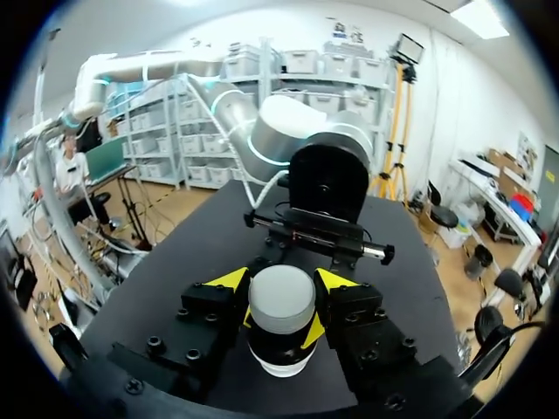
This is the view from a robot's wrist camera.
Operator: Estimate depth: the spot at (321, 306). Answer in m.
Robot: About 0.085 m from the camera.
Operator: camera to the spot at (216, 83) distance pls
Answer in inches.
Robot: Looks like 15.5 in.
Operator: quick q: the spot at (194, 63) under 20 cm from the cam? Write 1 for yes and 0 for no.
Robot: 0
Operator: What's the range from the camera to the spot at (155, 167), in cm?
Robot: Roughly 221.1 cm from the viewpoint.
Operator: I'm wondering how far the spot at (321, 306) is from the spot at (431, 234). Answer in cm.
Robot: About 223.9 cm, straight-line.
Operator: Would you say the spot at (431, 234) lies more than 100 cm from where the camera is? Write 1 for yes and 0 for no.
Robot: 1
